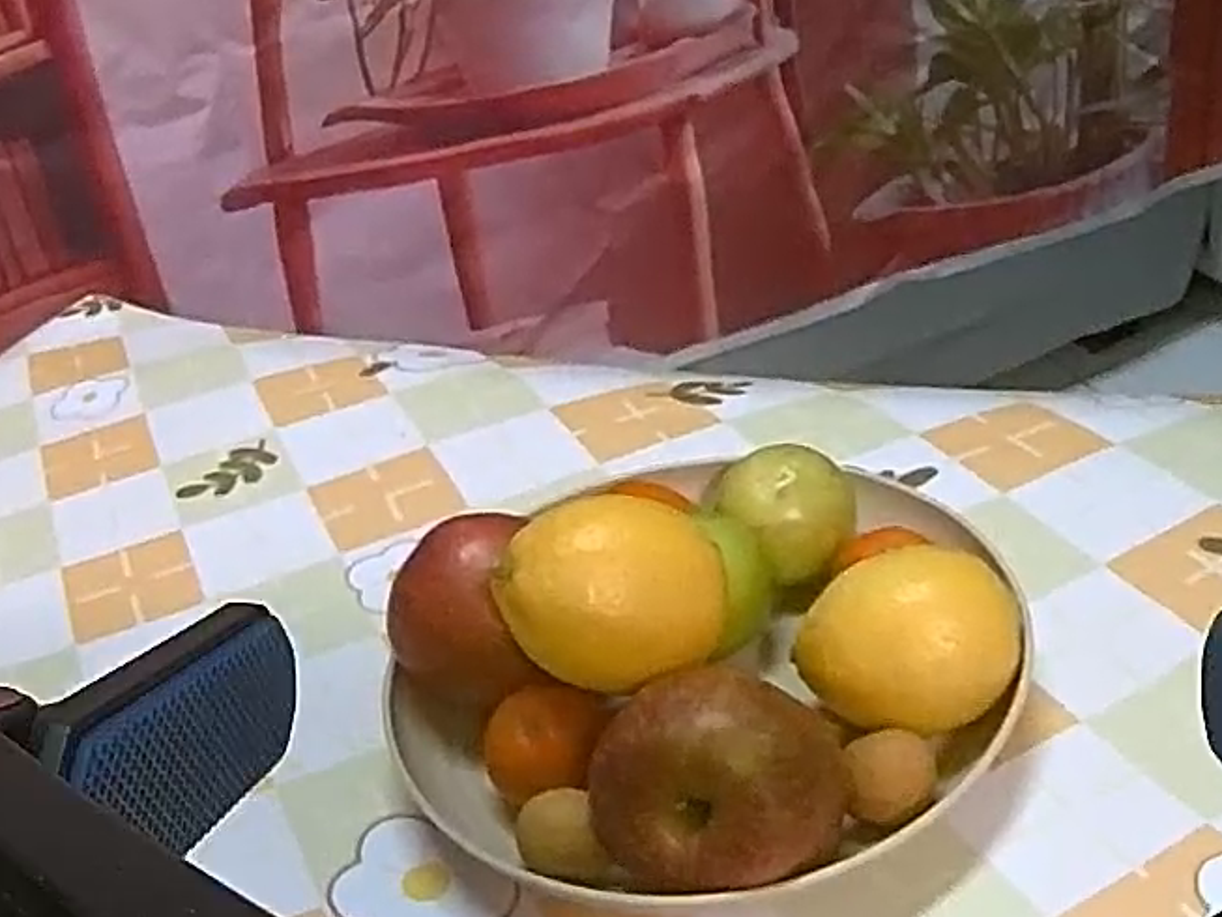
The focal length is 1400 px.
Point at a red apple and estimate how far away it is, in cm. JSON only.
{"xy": [453, 642], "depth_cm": 39.3}
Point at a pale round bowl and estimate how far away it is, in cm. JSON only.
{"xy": [433, 743], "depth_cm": 39.7}
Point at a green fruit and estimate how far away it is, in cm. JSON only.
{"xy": [755, 609], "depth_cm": 41.5}
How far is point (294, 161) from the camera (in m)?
0.962
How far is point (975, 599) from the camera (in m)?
0.379
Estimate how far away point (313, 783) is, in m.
0.404
